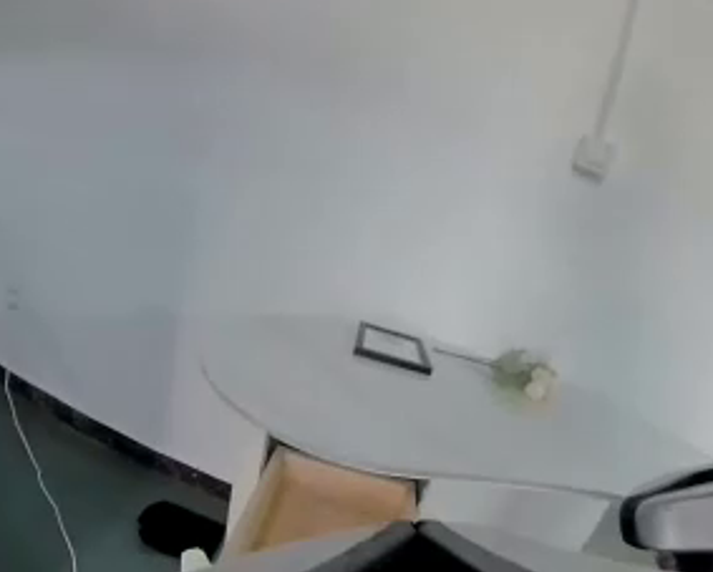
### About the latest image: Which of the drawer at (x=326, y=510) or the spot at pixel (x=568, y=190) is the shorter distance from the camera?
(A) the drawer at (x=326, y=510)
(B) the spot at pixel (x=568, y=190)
(A)

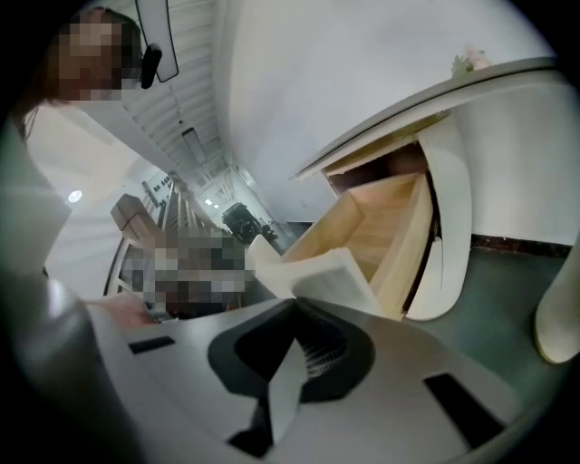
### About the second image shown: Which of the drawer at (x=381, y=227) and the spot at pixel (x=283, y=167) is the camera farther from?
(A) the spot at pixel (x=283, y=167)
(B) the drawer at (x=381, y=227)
(A)

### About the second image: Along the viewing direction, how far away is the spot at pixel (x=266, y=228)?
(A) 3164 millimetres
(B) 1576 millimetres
(A)

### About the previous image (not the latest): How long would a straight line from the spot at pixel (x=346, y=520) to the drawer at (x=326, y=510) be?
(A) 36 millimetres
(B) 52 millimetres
(A)

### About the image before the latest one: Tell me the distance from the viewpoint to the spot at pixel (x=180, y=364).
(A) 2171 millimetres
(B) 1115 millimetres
(B)

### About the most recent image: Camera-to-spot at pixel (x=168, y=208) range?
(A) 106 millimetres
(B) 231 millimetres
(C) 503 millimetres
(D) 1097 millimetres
(D)

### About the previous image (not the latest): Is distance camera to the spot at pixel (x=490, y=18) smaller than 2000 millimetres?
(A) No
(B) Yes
(B)

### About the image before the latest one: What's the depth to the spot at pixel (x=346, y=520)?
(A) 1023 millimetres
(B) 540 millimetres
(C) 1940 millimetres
(B)

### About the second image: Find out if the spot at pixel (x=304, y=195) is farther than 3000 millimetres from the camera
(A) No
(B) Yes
(A)

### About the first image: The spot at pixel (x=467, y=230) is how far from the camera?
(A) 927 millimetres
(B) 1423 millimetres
(A)

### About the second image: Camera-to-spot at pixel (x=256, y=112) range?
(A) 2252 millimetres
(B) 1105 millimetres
(B)

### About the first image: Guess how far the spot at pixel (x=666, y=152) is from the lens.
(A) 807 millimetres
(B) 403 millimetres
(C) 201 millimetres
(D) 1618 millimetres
(A)

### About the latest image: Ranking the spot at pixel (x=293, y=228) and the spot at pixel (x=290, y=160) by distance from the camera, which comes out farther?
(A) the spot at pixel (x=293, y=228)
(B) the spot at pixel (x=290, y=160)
(A)

